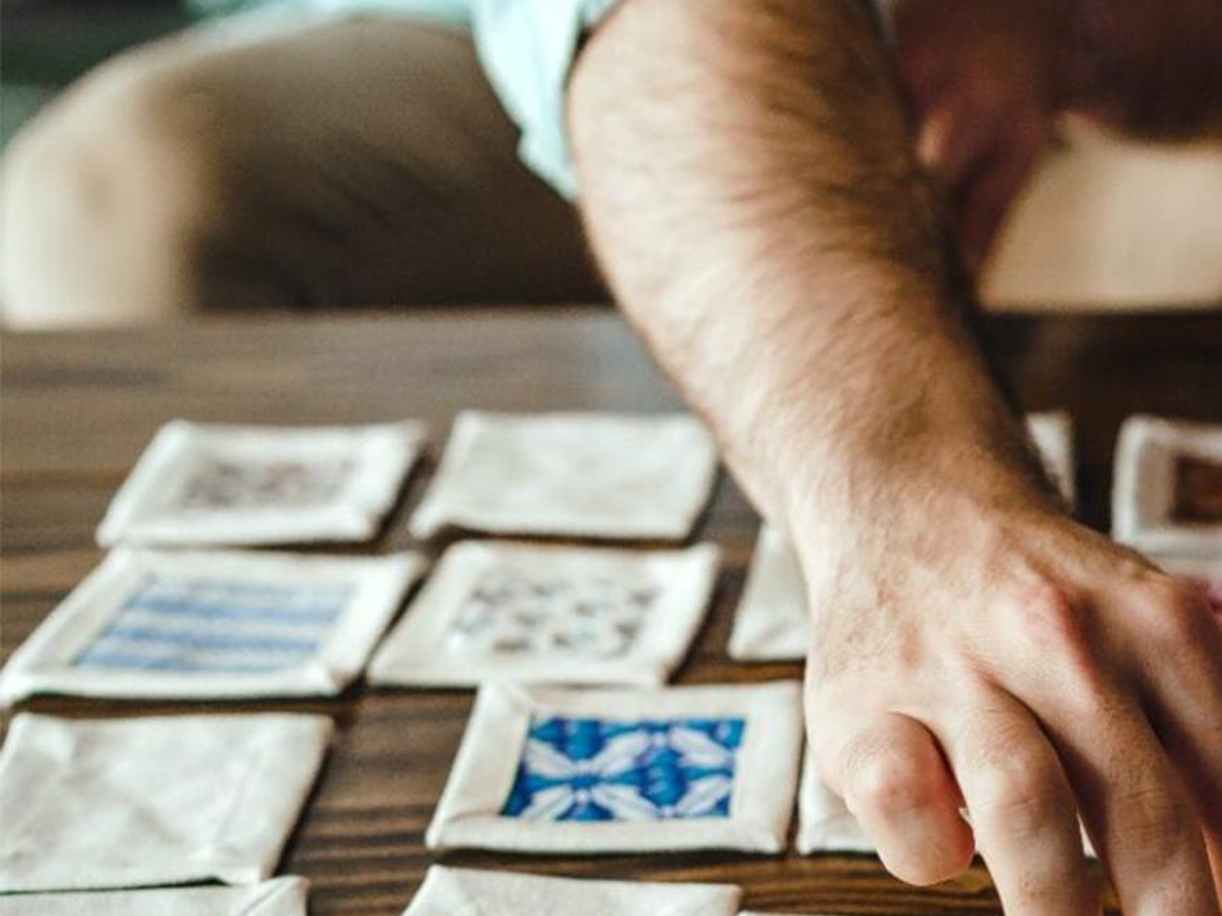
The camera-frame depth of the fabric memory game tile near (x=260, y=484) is 75.2 centimeters.
